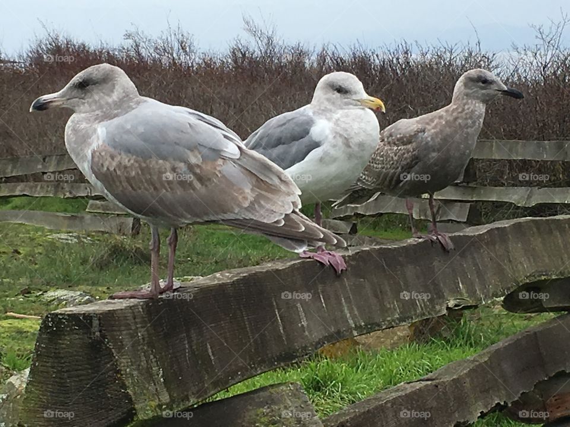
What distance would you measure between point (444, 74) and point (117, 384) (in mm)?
11673

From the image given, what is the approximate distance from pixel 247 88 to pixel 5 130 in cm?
456

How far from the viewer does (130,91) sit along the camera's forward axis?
2732mm

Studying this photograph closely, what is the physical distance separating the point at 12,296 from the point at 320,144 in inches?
162

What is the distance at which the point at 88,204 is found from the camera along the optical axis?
1159cm

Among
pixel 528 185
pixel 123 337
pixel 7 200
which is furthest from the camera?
pixel 7 200

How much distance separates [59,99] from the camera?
2.74 meters

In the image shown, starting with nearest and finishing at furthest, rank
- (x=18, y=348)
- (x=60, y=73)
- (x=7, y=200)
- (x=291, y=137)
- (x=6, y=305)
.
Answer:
(x=291, y=137)
(x=18, y=348)
(x=6, y=305)
(x=7, y=200)
(x=60, y=73)

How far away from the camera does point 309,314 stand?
2445 mm

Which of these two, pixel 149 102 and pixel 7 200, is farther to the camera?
pixel 7 200

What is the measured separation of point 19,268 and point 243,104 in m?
6.35

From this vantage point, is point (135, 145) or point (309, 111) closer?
point (135, 145)

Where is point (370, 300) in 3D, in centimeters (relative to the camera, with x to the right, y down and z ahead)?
(27, 28, 271)

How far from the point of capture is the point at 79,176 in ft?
43.1

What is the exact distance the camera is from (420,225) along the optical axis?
32.8ft

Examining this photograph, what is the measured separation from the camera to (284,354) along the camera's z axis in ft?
7.57

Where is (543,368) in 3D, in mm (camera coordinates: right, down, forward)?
(1162, 698, 3846)

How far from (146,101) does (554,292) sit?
98.0 inches

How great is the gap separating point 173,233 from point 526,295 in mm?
2238

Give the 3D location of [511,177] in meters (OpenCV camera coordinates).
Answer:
(2.70, -0.44, 10.22)

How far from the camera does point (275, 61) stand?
1827 centimetres

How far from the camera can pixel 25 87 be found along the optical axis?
18875 millimetres

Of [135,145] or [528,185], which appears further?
[528,185]
